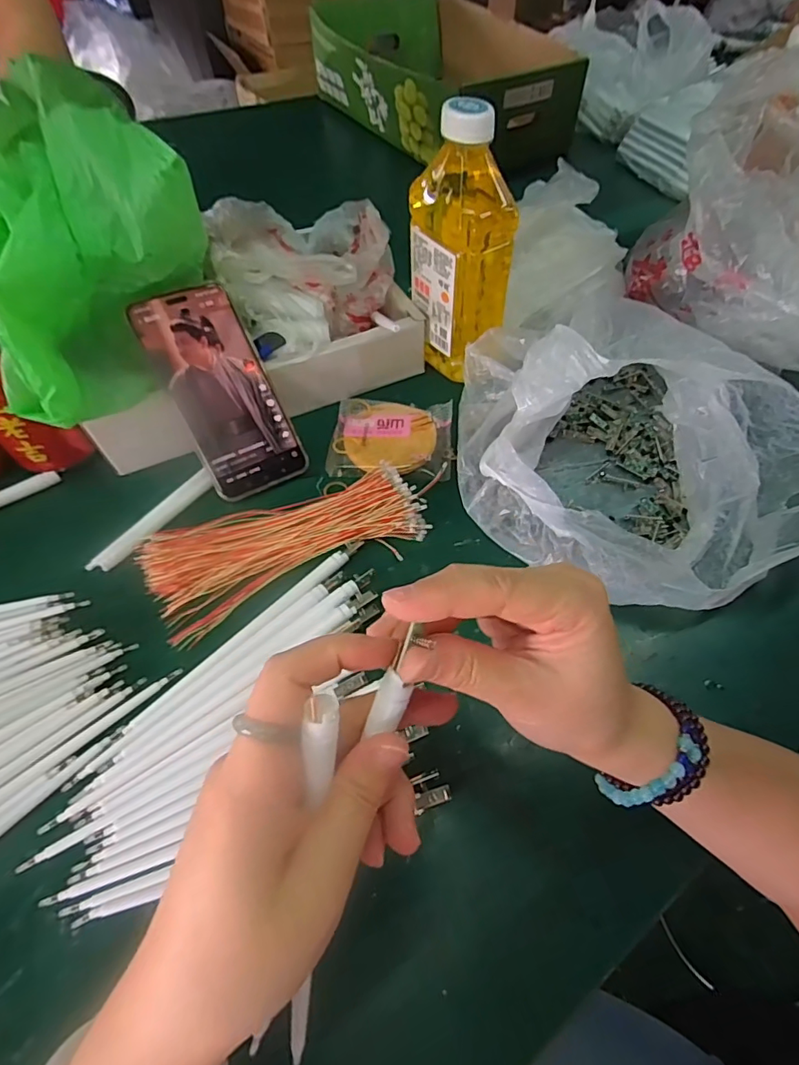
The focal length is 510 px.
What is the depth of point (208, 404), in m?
0.408
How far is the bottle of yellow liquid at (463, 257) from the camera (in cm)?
45.6
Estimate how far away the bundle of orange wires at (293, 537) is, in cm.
39.8
